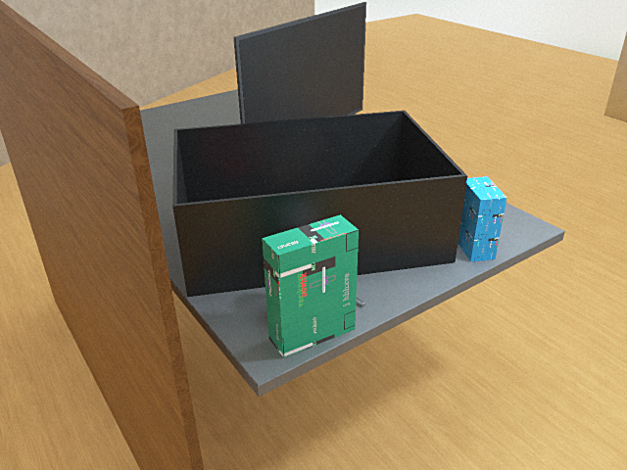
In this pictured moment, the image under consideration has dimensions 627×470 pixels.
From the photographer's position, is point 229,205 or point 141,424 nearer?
point 229,205

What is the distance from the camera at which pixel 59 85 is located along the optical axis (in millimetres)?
892

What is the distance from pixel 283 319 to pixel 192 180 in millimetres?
629

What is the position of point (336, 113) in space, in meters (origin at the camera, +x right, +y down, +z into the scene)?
(0.072, -0.382, 1.806)

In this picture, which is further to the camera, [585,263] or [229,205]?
[585,263]

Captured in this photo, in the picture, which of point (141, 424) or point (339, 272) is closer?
point (339, 272)

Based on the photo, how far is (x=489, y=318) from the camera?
2220 millimetres

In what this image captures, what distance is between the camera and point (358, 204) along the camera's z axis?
1.18m

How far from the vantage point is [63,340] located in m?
2.14

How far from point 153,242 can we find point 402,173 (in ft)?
3.18

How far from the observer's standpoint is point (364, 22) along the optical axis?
1.76 meters

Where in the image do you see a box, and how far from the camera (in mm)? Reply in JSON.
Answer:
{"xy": [311, 284], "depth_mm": 1008}

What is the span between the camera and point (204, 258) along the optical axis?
1.18 meters

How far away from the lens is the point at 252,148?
1492 mm

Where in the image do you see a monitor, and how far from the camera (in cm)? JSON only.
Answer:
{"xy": [303, 67], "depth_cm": 160.8}

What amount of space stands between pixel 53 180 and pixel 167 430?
606mm

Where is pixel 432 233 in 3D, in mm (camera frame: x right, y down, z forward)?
(259, -3, 1257)

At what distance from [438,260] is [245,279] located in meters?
0.43

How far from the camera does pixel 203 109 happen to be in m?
2.19
